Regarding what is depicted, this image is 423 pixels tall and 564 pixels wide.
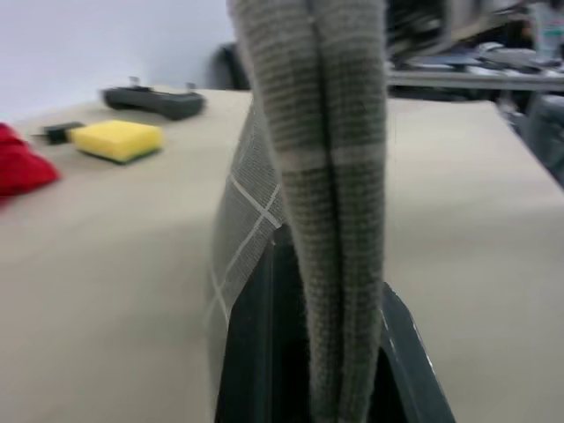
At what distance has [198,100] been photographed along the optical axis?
63.7cm

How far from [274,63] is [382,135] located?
20 millimetres

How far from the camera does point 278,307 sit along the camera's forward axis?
63mm

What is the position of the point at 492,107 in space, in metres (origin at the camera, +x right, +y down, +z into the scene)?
(0.412, -0.203, 0.666)

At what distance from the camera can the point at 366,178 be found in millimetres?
56

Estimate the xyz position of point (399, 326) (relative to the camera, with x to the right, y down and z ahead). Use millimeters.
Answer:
(22, 21, 64)

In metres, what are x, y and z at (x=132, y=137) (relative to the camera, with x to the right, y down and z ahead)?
(-0.185, -0.094, 0.434)

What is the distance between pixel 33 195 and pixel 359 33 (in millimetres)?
419

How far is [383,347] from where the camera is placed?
6.0 cm

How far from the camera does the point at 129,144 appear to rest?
16.88 inches

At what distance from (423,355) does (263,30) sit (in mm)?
61

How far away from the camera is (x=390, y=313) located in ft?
0.216

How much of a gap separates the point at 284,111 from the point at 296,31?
0.039 ft

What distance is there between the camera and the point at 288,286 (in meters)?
0.066

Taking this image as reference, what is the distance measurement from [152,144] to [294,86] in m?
0.441

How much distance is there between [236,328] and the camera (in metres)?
0.063

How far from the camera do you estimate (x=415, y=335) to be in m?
0.064
